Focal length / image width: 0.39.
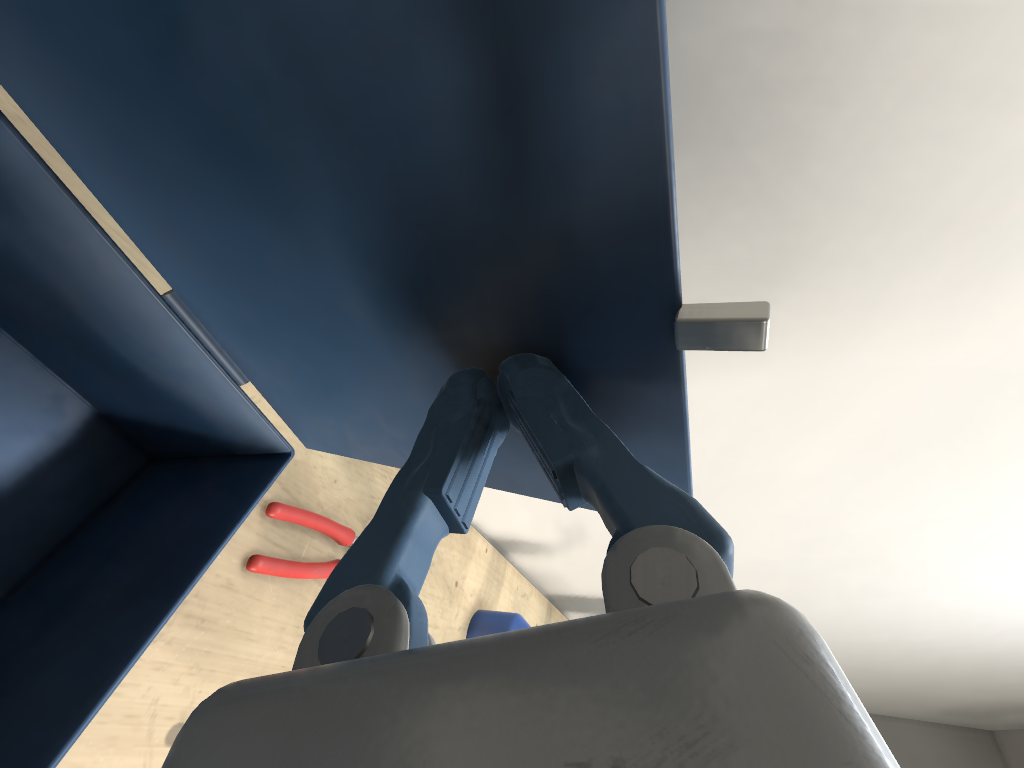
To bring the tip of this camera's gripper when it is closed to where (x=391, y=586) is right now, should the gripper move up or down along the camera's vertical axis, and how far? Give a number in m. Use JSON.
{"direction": "down", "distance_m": 0.035}

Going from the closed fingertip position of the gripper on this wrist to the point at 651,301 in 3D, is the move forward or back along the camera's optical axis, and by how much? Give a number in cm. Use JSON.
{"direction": "back", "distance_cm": 3.3}

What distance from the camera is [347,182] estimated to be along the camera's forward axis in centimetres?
10.3

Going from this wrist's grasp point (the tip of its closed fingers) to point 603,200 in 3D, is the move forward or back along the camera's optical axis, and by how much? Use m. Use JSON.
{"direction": "back", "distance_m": 0.043}

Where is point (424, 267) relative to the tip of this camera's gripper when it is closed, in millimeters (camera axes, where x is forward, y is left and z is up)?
(-12, 20, 32)

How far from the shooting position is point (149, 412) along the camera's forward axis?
0.237 m

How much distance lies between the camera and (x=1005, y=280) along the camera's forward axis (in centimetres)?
24.6

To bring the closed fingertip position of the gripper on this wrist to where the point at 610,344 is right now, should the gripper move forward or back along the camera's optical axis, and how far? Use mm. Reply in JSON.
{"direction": "back", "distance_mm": 21}

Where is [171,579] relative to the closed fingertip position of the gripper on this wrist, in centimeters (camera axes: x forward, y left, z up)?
(6.2, 14.7, -8.4)

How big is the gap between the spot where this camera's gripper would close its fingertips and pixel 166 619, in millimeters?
172

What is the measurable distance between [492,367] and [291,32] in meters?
0.086

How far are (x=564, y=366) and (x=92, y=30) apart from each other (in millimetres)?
146

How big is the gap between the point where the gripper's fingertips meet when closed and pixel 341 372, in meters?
0.077

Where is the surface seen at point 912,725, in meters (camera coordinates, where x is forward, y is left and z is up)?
(1.894, -1.799, -1.534)

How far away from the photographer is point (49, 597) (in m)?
0.199

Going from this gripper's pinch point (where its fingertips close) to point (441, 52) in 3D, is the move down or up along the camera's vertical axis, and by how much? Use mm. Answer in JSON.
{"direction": "up", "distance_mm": 61}

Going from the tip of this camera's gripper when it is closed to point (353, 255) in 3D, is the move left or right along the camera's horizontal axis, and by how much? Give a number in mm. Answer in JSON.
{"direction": "left", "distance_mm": 42}

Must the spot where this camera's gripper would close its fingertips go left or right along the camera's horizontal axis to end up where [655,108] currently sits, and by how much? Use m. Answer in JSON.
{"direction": "right", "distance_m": 0.026}

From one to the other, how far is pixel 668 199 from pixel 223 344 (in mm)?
200

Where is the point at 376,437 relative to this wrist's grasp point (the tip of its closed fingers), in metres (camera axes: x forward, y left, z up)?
(0.067, 0.058, -0.022)
